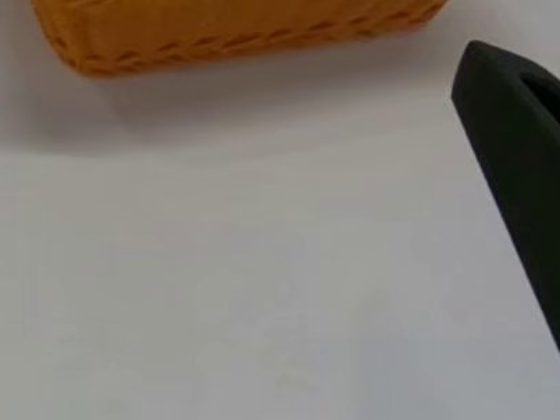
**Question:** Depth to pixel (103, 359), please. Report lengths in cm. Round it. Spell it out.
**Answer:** thirty-seven centimetres

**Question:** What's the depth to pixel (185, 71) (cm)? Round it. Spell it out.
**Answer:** fifty centimetres

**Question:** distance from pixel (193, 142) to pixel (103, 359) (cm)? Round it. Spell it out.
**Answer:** fourteen centimetres

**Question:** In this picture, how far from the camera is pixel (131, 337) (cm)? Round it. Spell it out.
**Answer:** thirty-eight centimetres

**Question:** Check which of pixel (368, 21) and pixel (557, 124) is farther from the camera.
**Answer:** pixel (368, 21)

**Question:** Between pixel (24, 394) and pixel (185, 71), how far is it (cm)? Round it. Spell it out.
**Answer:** twenty-two centimetres

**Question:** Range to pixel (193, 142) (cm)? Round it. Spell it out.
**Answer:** forty-six centimetres

